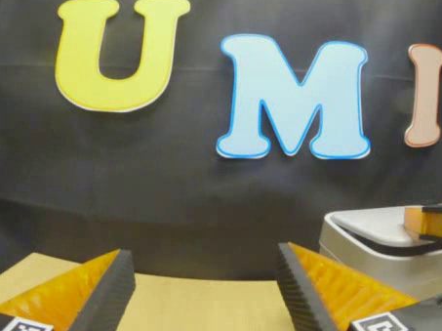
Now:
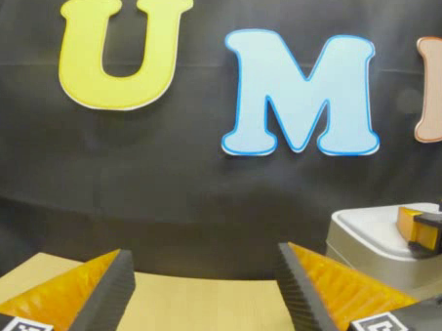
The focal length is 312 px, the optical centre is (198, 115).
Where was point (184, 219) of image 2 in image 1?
[179, 220]
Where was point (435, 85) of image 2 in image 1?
[425, 91]
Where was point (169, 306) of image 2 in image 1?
[167, 306]
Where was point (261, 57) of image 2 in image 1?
[255, 61]
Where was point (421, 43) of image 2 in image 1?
[412, 50]
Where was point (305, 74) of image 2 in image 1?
[299, 79]
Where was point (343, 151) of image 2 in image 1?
[335, 155]
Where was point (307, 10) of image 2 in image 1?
[302, 15]
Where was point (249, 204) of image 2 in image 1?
[242, 206]
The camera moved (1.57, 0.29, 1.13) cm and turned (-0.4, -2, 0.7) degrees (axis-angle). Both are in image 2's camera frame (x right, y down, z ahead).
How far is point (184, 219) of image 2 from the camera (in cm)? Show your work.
In image 1: (179, 220)
Lens distortion: too large to triangulate
Estimated depth ~ 75.3 cm
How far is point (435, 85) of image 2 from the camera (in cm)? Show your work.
In image 1: (425, 91)
Lens distortion: too large to triangulate
Estimated depth ~ 73.9 cm
